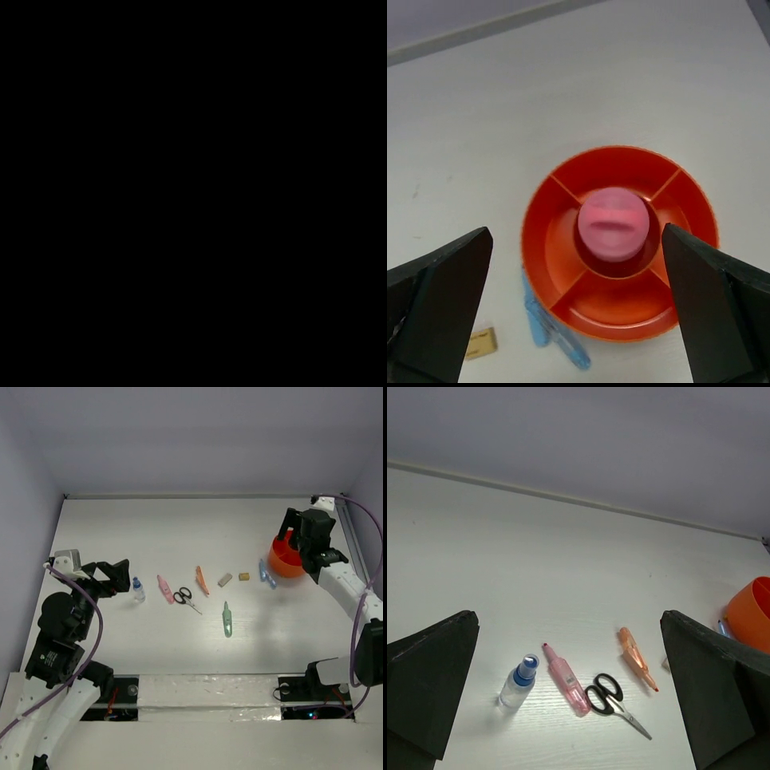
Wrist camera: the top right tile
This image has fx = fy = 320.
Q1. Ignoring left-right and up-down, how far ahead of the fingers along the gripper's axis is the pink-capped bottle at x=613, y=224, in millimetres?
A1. 27mm.

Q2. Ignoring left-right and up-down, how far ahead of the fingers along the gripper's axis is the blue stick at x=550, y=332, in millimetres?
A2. 12mm.

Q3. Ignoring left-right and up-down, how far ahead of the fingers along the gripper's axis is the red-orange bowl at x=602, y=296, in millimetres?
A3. 15mm.

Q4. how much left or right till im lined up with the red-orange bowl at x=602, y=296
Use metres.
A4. 0.017m to the right.

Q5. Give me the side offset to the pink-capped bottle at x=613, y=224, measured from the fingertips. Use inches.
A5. 0.8in to the right.

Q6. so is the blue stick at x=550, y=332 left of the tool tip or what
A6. Yes.

